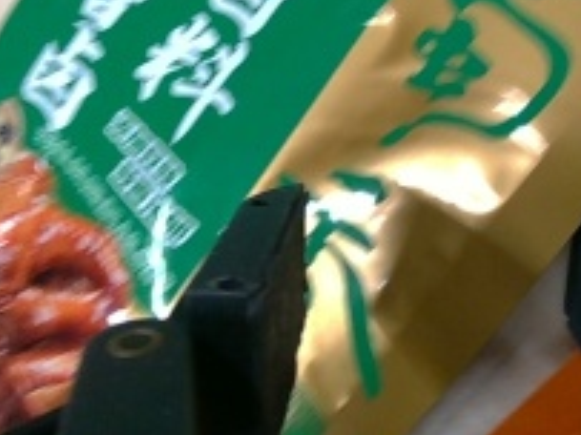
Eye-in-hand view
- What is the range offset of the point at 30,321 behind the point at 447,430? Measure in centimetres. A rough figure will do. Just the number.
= 4
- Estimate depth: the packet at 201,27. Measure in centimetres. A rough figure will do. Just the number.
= 14
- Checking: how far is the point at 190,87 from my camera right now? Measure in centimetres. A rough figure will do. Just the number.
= 14
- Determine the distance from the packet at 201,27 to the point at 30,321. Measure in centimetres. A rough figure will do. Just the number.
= 8
